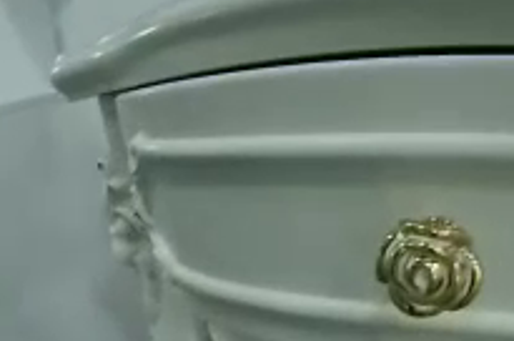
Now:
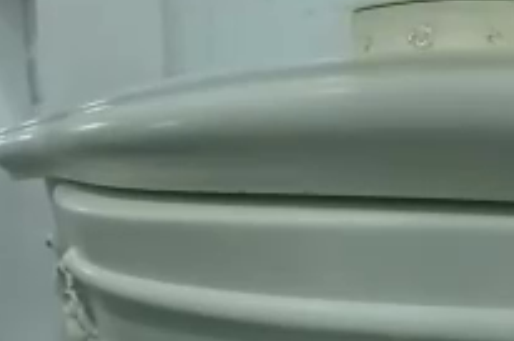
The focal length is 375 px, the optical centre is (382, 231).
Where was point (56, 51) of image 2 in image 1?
[91, 12]
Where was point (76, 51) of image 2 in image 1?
[110, 12]
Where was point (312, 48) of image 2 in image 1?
hidden
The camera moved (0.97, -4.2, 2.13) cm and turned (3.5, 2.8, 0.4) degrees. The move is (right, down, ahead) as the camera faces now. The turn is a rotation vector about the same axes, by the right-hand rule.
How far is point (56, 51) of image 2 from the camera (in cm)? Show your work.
In image 1: (91, 12)
Lens distortion: too large to triangulate
Estimated depth ≈ 44.0 cm
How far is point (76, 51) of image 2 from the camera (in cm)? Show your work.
In image 1: (110, 12)
Lens distortion: too large to triangulate
Estimated depth ≈ 47.0 cm
